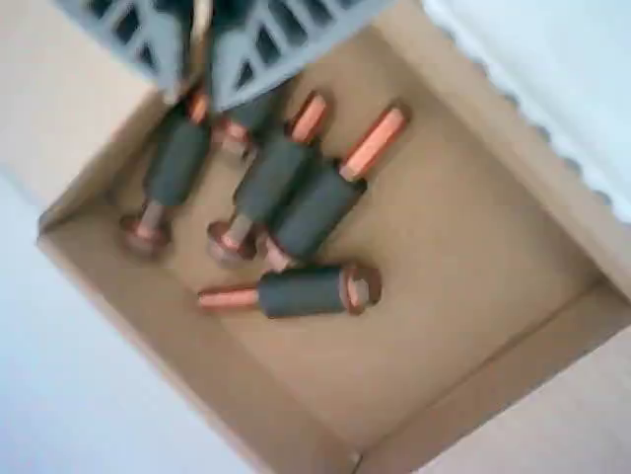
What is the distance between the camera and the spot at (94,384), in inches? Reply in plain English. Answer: Along the camera's viewing axis, the spot at (94,384) is 11.1 in out.
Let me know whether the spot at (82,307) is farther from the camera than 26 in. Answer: No.
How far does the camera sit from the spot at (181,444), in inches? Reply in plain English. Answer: The depth at the spot at (181,444) is 11.1 in.
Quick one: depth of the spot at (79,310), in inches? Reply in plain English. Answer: Looking through the camera, the spot at (79,310) is about 11.7 in away.
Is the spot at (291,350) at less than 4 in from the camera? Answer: No.
